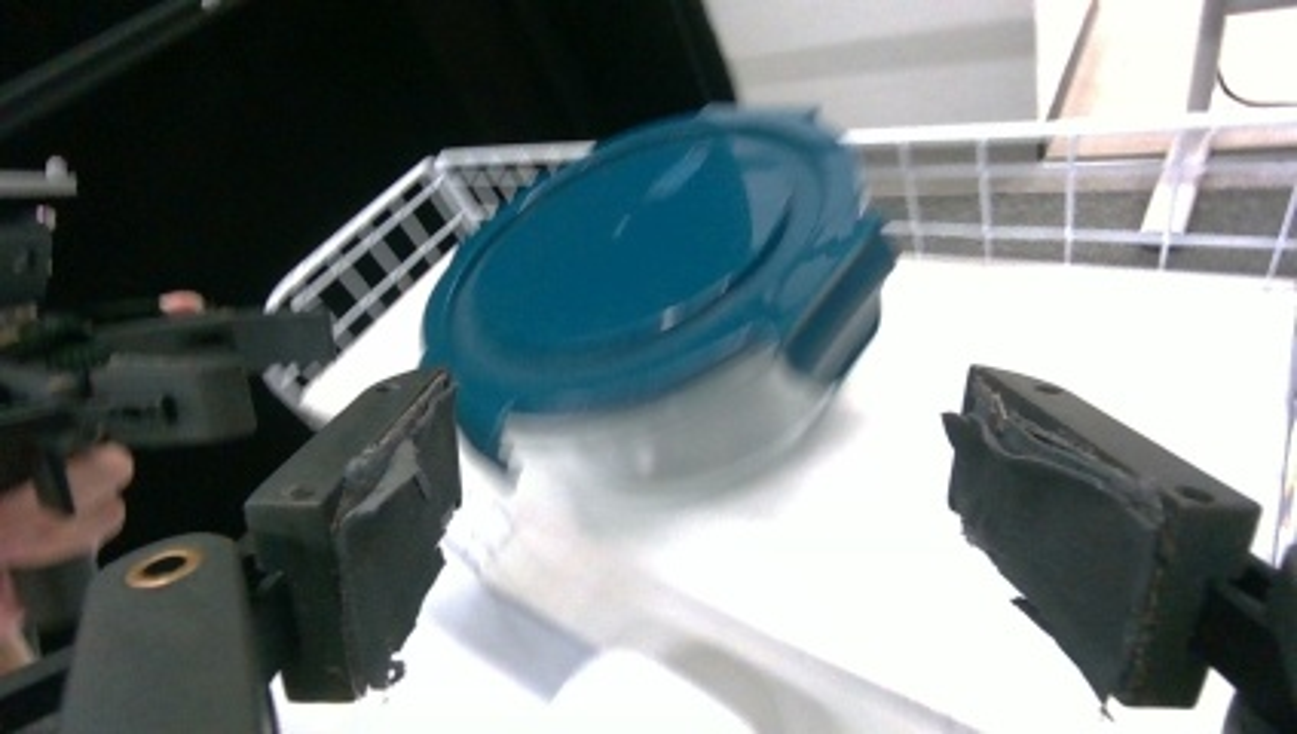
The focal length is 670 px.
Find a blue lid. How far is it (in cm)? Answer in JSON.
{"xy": [689, 252], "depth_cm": 19.2}
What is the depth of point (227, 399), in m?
0.201
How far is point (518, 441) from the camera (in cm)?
17.7
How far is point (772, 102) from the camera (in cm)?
188.6
